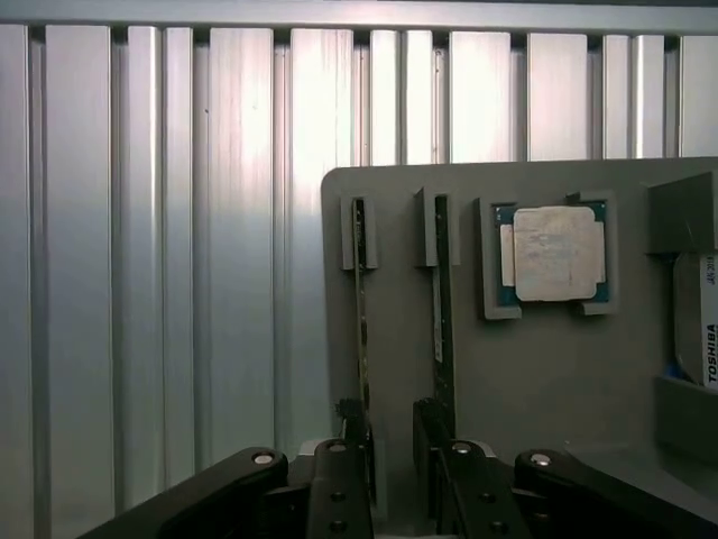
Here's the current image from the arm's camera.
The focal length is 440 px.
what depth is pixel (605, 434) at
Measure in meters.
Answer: 0.217 meters
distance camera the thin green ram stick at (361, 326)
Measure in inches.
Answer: 7.9 inches
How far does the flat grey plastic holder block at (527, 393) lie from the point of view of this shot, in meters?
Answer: 0.215 meters
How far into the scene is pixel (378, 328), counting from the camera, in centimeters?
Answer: 21.3 centimeters
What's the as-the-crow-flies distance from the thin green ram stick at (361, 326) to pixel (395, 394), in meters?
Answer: 0.041 meters
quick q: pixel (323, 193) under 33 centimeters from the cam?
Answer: yes
